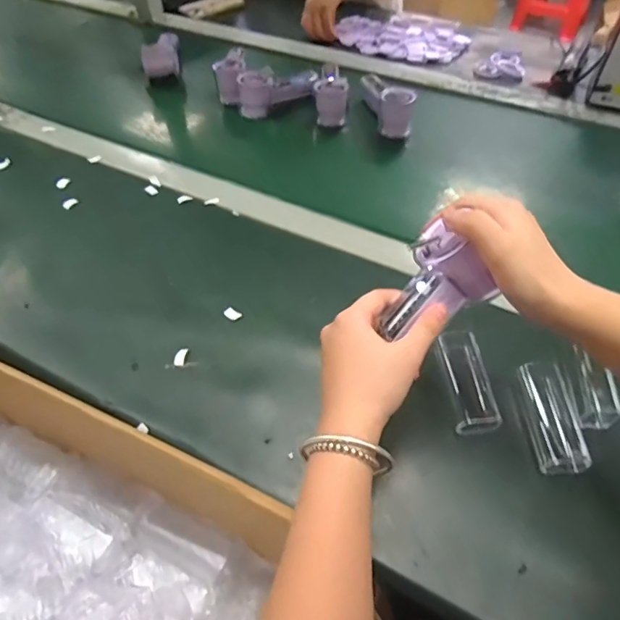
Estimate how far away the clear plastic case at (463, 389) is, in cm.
46.7
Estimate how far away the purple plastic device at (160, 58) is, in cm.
91.5
